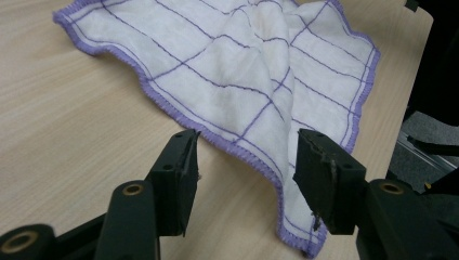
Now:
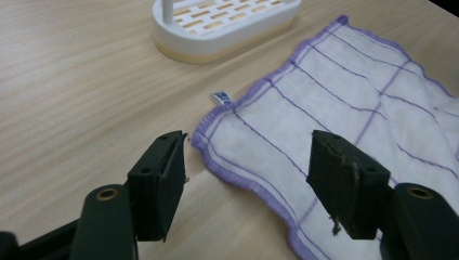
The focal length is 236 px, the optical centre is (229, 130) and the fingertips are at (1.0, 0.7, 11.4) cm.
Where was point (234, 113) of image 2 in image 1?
[104, 8]
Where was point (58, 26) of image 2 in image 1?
out of view
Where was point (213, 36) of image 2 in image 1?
out of view
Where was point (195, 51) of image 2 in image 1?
out of view
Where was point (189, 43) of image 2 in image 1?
out of view
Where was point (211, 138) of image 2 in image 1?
[78, 21]
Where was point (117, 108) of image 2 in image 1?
out of view
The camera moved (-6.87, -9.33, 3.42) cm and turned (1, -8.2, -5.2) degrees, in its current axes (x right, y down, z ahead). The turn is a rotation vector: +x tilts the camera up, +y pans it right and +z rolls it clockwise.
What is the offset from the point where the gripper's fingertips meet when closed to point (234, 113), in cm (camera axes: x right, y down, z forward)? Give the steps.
Same point in image 1: (104, 8)
Lens distortion: small
With the camera's turn undone = (104, 8) rotated by (-1, 8.2, 5.2) degrees = (156, 11)
Shift in y = 11 - 113 = -102 px
Pixels from centre = 11 - 130 = -119 px
Depth = (focal length · move down - pixels from centre · move ahead) / shift = (236 · (-9.33) - (-119) · 3.42) / (-102) = (-2201.88 - (-406.98)) / (-102) = -1794.9 / (-102) = 17.6 cm
Right of the camera = (x - centre x) · depth / focal length = (234 - 229) · 17.6 / 236 = 0.4 cm
Down from the camera = (y - centre y) · depth / focal length = (113 - 130) · 17.6 / 236 = -1.3 cm
Offset = (right, down, depth) - fingertips = (0.4, -1.3, 17.6) - (1.0, 0.7, 11.4) = (-0.6, -2.0, 6.2) cm
Between the fingers? no
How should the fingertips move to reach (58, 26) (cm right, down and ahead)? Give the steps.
Same point in image 1: out of view, so can't triangulate
Depth by eye ≈ 18.9 cm
Right of the camera = (x - centre x) · depth / focal length = (58 - 229) · 18.9 / 236 = -13.7 cm
Down from the camera = (y - centre y) · depth / focal length = (26 - 130) · 18.9 / 236 = -8.3 cm
Offset = (right, down, depth) - fingertips = (-13.7, -8.3, 18.9) - (1.0, 0.7, 11.4) = (-14.7, -9.0, 7.5) cm
Between the fingers? no
